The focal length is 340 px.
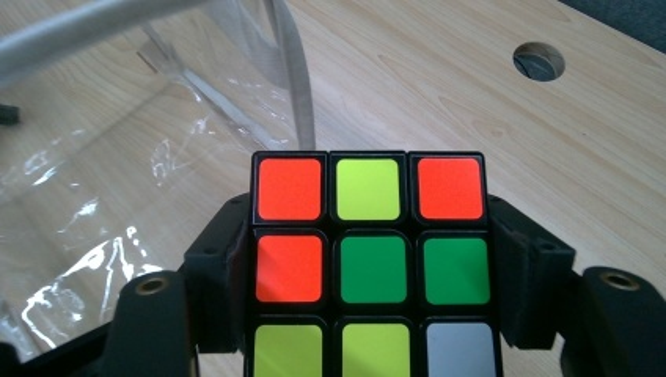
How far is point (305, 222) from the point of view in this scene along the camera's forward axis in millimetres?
81

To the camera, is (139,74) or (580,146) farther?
(139,74)

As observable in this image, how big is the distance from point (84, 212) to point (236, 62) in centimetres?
19.7

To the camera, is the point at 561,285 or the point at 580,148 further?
the point at 580,148

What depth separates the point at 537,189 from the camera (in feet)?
0.936

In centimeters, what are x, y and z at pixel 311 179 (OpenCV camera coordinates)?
(-0.5, -0.2, 8.3)

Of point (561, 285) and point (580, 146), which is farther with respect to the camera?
point (580, 146)

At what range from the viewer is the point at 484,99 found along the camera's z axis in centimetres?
31.8

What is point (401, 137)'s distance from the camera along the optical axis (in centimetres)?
30.7

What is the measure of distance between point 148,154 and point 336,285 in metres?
0.292

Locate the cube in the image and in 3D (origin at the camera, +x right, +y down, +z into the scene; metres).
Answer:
(369,259), at (0.009, 0.016, 0.078)

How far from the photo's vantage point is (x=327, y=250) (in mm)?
79

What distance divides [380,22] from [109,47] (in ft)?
0.954

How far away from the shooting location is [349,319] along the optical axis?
7.5 centimetres

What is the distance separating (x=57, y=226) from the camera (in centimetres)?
28.9

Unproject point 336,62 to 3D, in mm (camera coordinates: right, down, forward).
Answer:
(4, -126, 340)

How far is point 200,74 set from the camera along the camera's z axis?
0.341 meters

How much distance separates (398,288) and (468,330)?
1.7 centimetres
